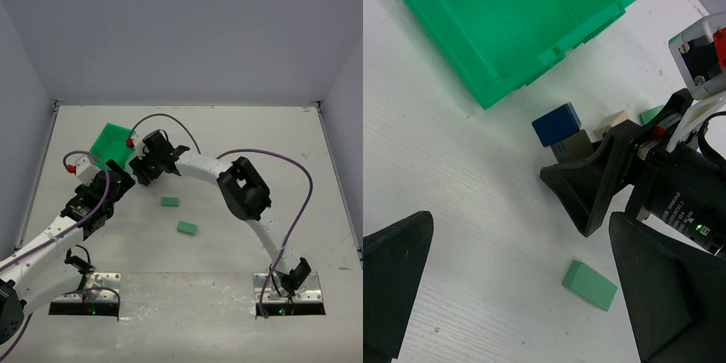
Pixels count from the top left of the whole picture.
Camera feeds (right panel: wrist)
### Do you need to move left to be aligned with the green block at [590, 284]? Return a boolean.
False

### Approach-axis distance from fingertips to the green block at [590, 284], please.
1.7 inches

